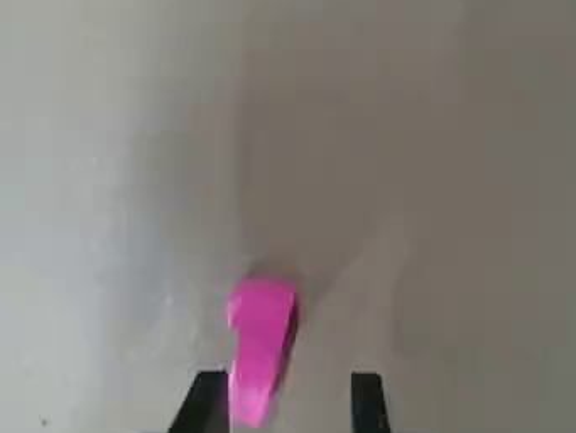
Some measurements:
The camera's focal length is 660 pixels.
Moving straight along its axis, the tool tip reaches the level of the small pink block at pixel 264,301 after 16 mm.
Centering the claw on the small pink block at pixel 264,301 means moving it 8 mm to the left and 21 mm up.
